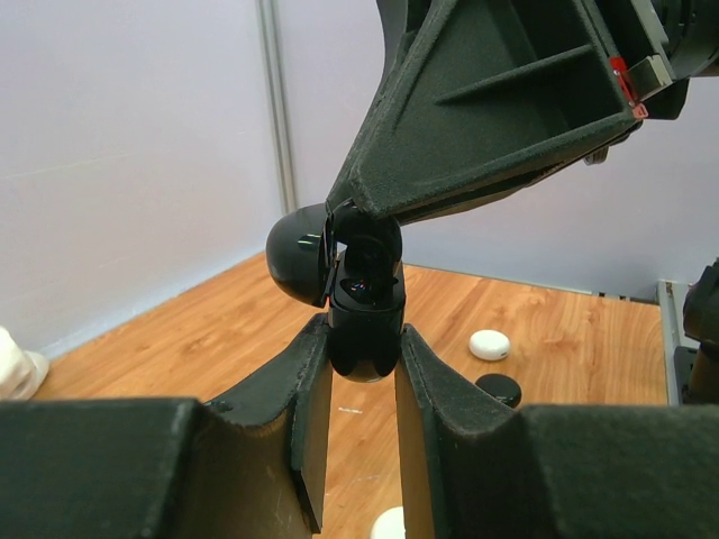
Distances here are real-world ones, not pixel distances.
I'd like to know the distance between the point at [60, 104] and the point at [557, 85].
Straight line: 0.661 m.
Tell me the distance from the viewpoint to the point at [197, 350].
Approximately 0.588 m.
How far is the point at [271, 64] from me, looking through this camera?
0.877 m from the camera.
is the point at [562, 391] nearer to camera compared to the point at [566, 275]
Yes.
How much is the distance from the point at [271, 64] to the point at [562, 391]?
0.791 m or so.
